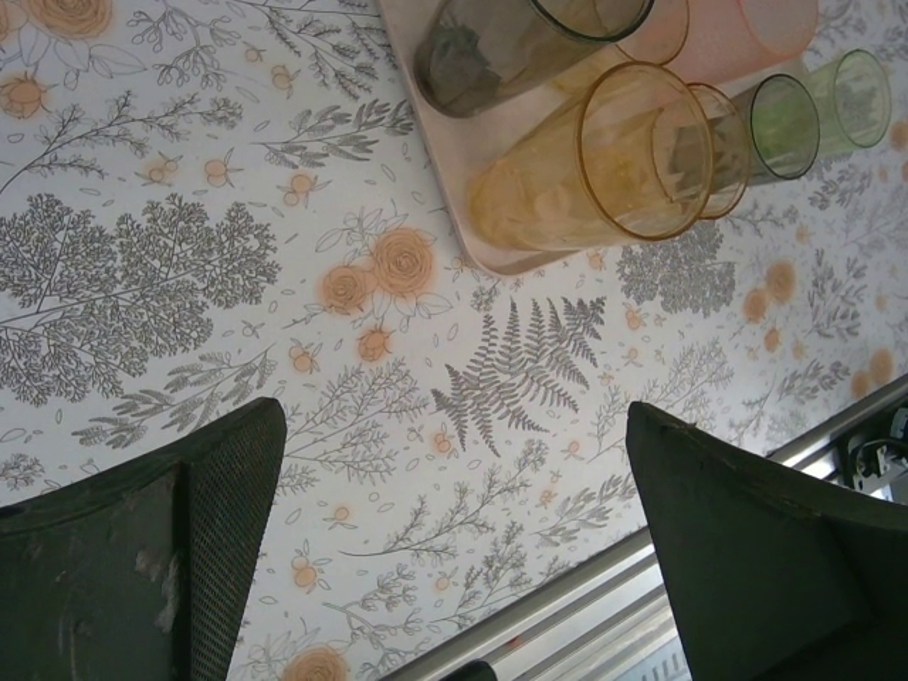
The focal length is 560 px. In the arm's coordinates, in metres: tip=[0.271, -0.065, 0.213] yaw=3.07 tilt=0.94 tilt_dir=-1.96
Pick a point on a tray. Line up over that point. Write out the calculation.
Tray: at (461, 145)
Going straight down, the gripper lands at: (321, 373)
Error right in the picture ≈ 0.090 m
Error up in the picture ≈ 0.151 m
Picture right, in the arm's axes = (cos(yaw), sin(yaw)) = (cos(3.07), sin(3.07)) = (-0.997, 0.072)
Picture up, in the arm's axes = (-sin(yaw), cos(yaw)) = (-0.072, -0.997)
Move = error right * picture right + error up * picture up = 0.090 * (-0.997, 0.072) + 0.151 * (-0.072, -0.997) = (-0.101, -0.144) m
Target = tip + move = (0.271, -0.065) + (-0.101, -0.144) = (0.170, -0.209) m
Distance to move = sqrt((-0.101)^2 + (-0.144)^2) = 0.176 m
Lined up before moving (within 0.02 m)? 0.176 >= 0.02, so no
